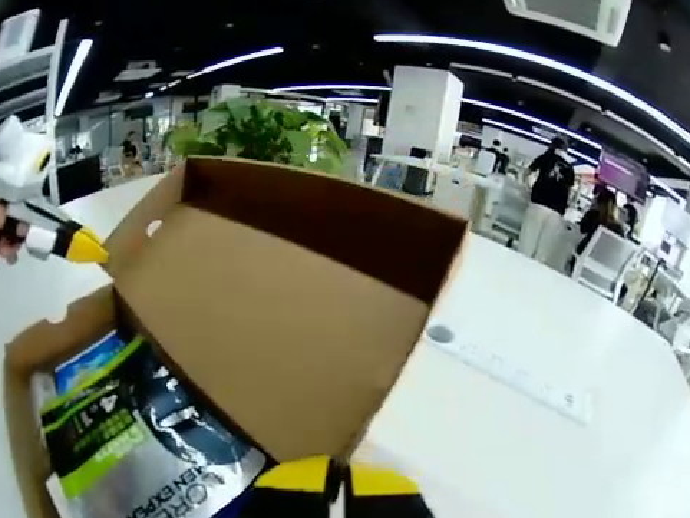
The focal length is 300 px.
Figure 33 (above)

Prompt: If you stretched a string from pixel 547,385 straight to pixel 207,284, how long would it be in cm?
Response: 41.6 cm.

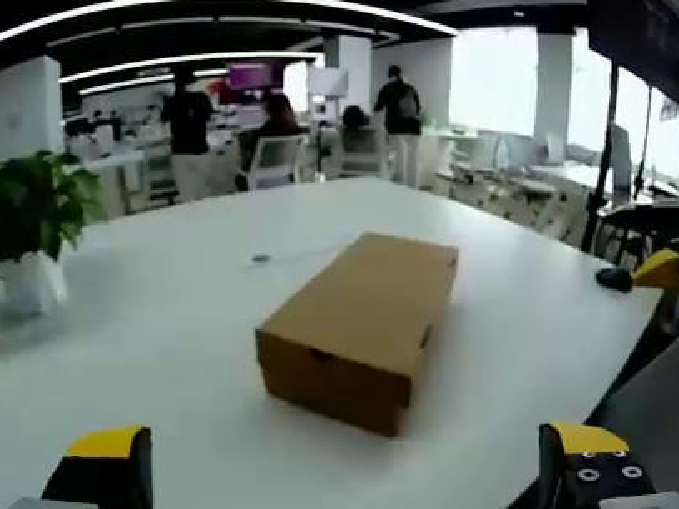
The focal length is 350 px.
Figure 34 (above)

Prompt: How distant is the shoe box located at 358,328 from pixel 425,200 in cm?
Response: 86.8 cm.

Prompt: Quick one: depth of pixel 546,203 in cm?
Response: 333.6 cm.

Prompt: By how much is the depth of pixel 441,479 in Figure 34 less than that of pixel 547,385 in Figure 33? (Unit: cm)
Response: 5.3 cm.

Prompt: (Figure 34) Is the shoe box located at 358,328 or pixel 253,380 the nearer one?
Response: The shoe box located at 358,328.

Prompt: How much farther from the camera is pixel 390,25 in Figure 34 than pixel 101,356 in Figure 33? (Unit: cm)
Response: 524.6 cm.

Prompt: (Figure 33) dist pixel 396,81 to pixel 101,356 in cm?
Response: 606.7 cm.

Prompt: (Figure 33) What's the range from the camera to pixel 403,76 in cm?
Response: 490.1 cm.

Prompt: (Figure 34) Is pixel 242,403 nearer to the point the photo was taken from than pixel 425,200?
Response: Yes.

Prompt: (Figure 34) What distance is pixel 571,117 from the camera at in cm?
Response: 380.3 cm.

